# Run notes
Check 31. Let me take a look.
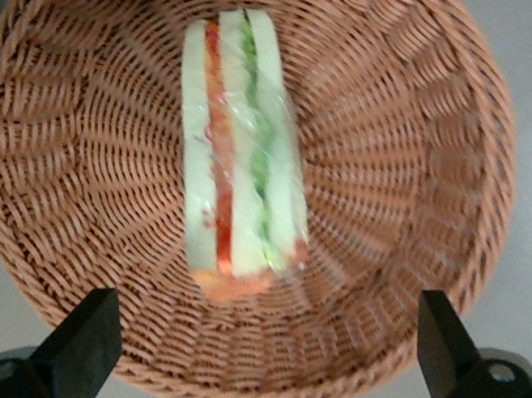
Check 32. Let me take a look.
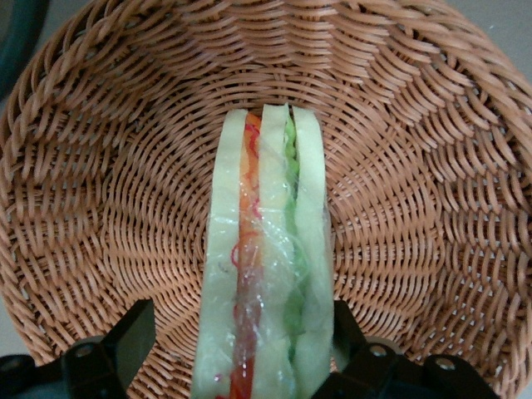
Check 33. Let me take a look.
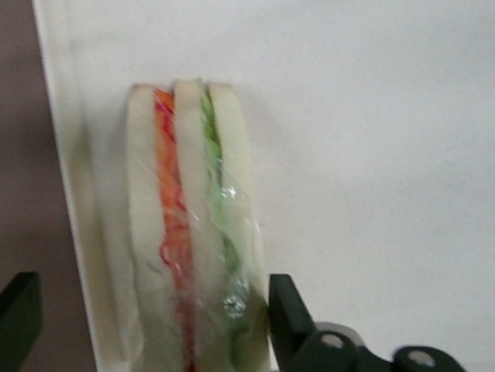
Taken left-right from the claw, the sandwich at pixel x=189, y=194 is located 0.012 m right.
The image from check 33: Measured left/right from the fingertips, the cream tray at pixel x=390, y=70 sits 0.108 m right.
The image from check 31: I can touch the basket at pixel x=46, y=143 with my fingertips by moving 0.146 m left, 0.023 m up and 0.148 m forward.
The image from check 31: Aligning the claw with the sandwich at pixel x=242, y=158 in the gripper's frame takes 0.018 m left and 0.030 m up.
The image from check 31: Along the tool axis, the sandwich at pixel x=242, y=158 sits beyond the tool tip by 0.073 m.
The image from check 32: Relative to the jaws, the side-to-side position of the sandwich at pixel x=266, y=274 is 0.011 m right.
